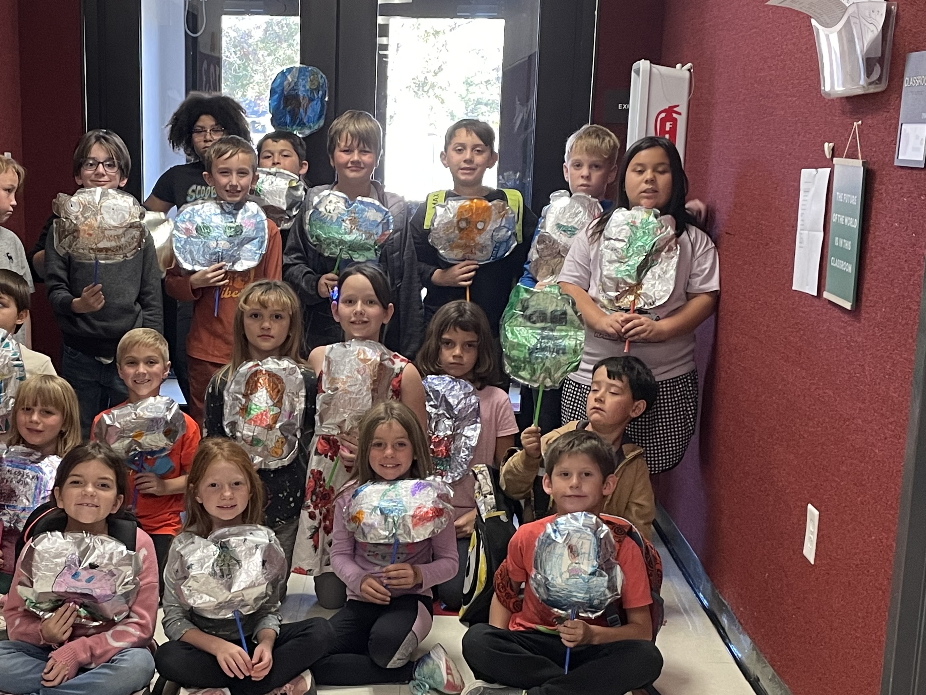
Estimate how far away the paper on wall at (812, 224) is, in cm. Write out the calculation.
Edges: (815, 168), (803, 292)
True span ≈ 29.4 cm
Span in the image = sqrt((815 - 803)^2 + (292 - 168)^2) = 125 px
Focal length ≈ 1310 px
Depth = focal length * true span / span in the image = 1310 * 29.4 / 125 = 308.1 cm
